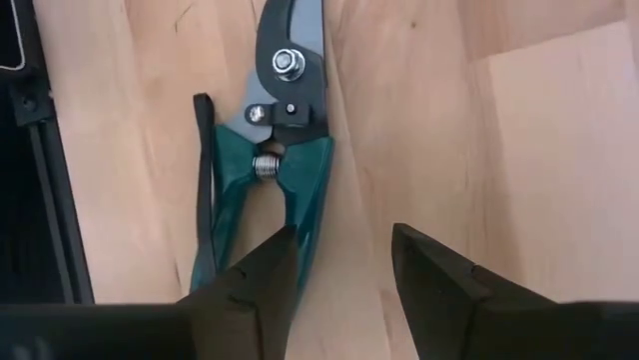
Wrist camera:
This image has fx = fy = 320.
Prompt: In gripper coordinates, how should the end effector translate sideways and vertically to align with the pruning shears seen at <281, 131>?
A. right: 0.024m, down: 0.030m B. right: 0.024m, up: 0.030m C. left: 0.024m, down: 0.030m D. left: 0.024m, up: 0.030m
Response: D. left: 0.024m, up: 0.030m

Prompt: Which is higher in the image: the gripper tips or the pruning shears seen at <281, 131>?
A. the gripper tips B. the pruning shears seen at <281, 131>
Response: B. the pruning shears seen at <281, 131>

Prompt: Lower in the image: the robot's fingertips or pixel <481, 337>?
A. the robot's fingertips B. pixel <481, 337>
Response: B. pixel <481, 337>

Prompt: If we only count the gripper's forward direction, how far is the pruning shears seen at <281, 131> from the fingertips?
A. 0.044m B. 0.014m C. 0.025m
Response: C. 0.025m

